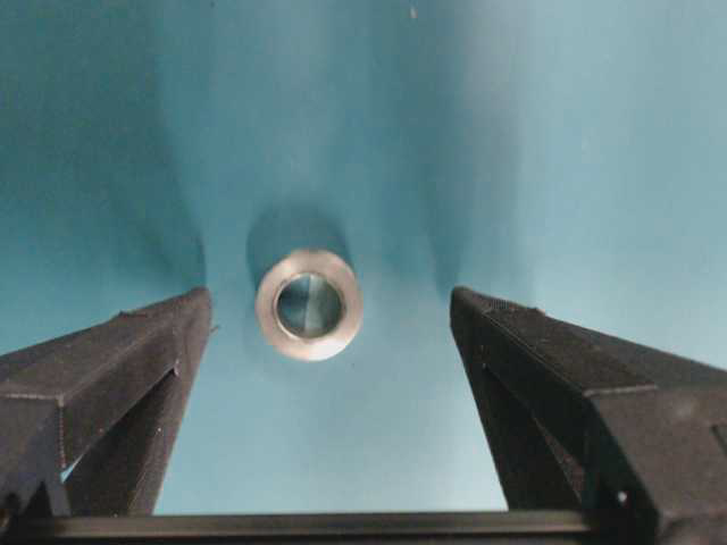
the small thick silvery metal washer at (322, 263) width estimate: 2 cm
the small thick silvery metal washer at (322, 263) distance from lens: 15 cm
